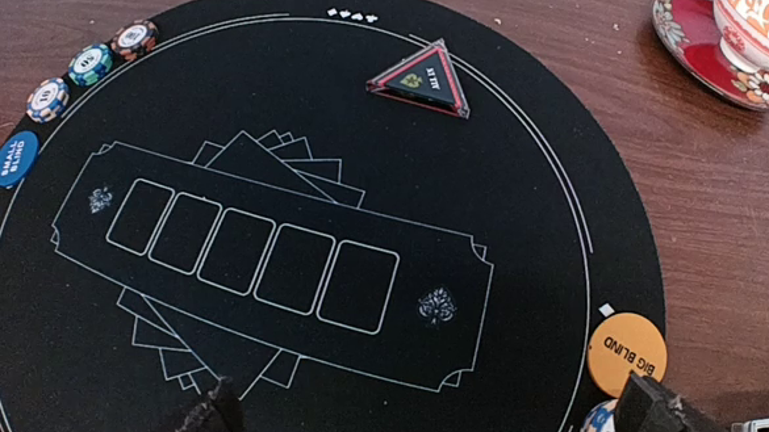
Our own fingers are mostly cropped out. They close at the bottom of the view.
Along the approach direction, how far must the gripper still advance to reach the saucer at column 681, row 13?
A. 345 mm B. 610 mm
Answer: A
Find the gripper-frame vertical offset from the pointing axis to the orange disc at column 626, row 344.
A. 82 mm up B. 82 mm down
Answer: B
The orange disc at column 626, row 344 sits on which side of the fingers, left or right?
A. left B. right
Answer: B
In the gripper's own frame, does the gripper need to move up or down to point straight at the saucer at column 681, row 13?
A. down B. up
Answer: B
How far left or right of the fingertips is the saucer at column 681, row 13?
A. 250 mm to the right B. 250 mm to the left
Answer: A
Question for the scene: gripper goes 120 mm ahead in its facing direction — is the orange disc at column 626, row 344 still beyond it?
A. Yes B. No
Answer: B
